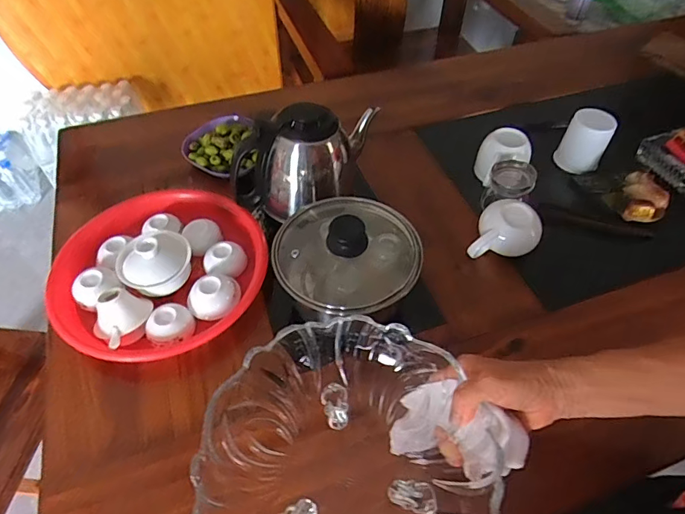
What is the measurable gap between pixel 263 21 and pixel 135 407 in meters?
1.386

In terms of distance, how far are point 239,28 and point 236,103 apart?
0.836 m

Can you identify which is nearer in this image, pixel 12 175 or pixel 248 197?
pixel 248 197

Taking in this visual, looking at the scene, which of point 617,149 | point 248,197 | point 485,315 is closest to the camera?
point 485,315

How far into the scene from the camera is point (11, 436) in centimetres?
79.4

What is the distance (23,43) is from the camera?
141.2cm

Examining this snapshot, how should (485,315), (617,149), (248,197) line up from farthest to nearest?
(617,149), (248,197), (485,315)

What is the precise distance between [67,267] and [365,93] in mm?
542

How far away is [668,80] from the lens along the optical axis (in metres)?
0.892

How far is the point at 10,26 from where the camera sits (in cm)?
137.2

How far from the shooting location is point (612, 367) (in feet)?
1.213

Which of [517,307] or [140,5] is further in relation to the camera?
[140,5]

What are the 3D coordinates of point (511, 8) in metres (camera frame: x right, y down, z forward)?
(0.487, -0.715, 1.315)

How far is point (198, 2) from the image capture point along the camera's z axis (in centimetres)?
144.1

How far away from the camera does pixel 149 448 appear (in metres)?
0.460

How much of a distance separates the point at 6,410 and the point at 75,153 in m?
0.476

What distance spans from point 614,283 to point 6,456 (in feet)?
3.222

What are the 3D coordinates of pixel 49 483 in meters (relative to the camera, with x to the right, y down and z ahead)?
(-0.281, 0.217, 0.444)

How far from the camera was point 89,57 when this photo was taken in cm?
148.2

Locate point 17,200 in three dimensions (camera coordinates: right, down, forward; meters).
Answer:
(-1.142, -0.198, 1.622)

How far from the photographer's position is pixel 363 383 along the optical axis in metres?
0.463

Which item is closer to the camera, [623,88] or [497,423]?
[497,423]

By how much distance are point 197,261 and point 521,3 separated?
1.265 m
